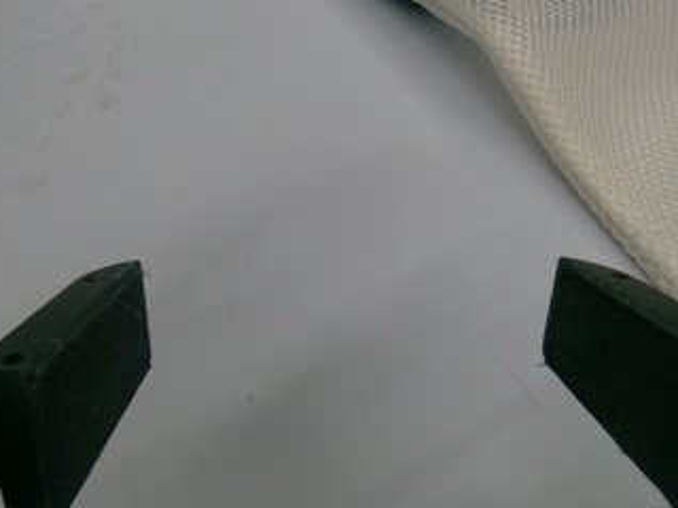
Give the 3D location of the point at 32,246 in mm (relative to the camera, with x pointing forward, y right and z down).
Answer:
(170, -120, -3)

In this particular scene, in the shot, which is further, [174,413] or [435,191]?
[435,191]

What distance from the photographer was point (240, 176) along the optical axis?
0.19 meters

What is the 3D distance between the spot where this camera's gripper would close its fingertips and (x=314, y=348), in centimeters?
4.1

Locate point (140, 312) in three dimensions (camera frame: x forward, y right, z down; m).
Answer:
(0.087, -0.039, 0.011)

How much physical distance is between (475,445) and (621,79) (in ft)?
0.53

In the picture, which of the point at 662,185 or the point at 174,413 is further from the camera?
the point at 662,185

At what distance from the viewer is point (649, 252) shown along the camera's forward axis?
0.536 feet

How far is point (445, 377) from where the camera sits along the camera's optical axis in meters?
0.14

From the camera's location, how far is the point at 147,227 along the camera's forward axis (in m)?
0.17

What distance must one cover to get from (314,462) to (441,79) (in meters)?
0.17

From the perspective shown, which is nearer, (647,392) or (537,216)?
(647,392)

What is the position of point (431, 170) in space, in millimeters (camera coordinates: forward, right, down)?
(187, 36, -33)

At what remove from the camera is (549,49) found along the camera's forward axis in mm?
194

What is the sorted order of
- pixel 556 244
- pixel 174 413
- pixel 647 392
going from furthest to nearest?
pixel 556 244 > pixel 174 413 > pixel 647 392

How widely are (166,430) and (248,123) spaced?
0.435 feet

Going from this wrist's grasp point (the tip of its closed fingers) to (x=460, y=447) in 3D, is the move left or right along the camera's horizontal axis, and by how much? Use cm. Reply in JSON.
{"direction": "right", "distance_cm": 3.4}

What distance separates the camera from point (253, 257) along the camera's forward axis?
0.544 feet

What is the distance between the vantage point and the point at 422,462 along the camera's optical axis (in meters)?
0.13

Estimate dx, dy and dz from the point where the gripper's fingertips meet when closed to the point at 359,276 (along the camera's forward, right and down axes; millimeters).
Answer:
(47, 7, 0)

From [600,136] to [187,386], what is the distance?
0.18 m

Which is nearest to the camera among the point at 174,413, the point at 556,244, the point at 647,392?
the point at 647,392

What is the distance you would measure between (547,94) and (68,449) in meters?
0.20

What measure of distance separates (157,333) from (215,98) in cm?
12.0

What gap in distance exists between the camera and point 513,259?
164mm

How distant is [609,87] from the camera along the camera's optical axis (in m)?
0.20

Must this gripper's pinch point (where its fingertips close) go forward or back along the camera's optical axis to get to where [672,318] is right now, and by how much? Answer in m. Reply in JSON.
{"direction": "back", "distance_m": 0.040}
